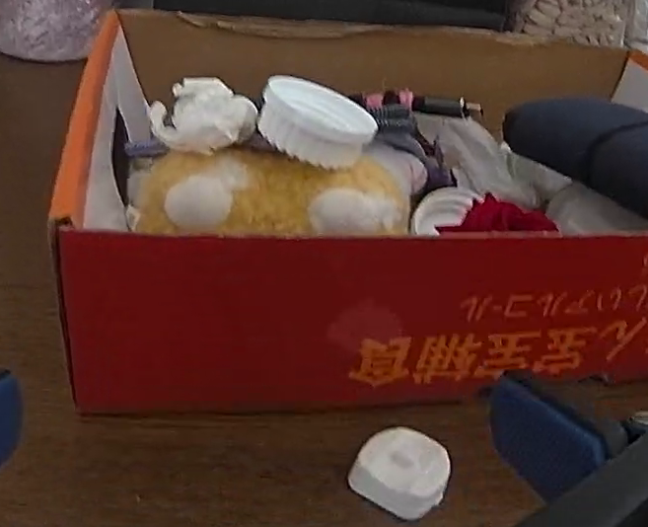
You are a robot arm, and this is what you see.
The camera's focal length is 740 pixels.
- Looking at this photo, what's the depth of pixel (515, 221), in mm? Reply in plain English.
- The depth of pixel (515, 221) is 275 mm.
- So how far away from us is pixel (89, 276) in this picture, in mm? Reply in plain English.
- Measured from the camera, pixel (89, 276) is 190 mm away.
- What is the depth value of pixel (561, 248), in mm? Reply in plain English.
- From the viewpoint of this photo, pixel (561, 248) is 214 mm away.
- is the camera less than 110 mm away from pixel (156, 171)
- no
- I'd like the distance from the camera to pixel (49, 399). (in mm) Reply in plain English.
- Along the camera's viewing axis, pixel (49, 399) is 226 mm out.
